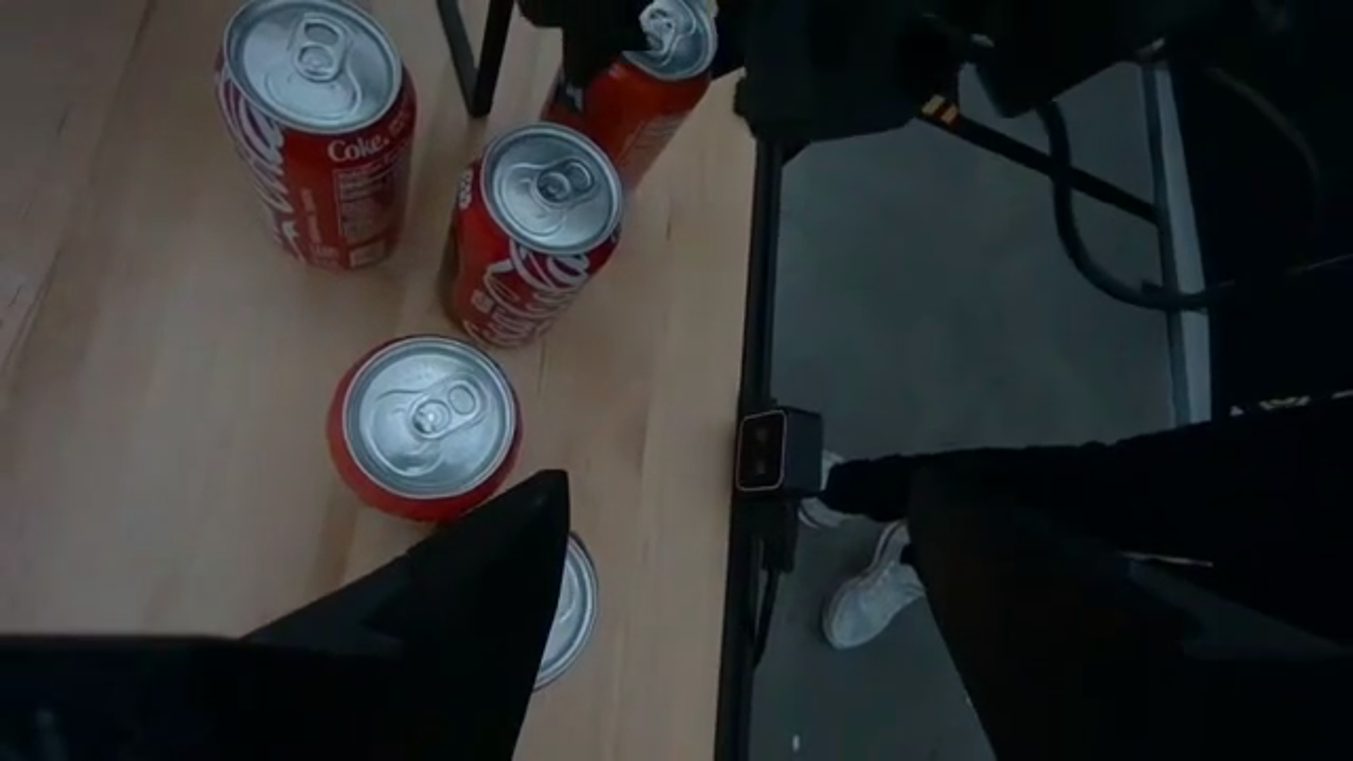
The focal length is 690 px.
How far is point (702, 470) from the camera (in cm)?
39.6
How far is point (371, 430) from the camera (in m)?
0.218
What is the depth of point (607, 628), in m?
0.356
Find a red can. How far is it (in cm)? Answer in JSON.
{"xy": [425, 413], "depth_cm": 22.5}
